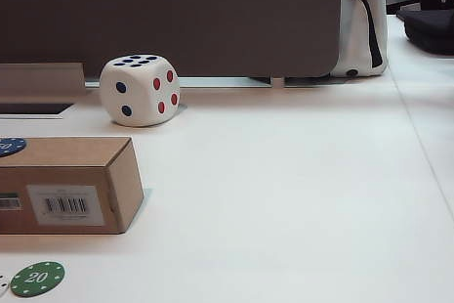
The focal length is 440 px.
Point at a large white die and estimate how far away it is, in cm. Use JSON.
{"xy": [140, 84], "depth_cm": 58.4}
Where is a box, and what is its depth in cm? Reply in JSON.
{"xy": [63, 185], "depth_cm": 37.6}
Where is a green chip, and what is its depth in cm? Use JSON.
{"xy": [37, 278], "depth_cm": 34.7}
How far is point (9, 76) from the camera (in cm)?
74.4
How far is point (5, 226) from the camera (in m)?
0.40
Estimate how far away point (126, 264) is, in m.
0.36
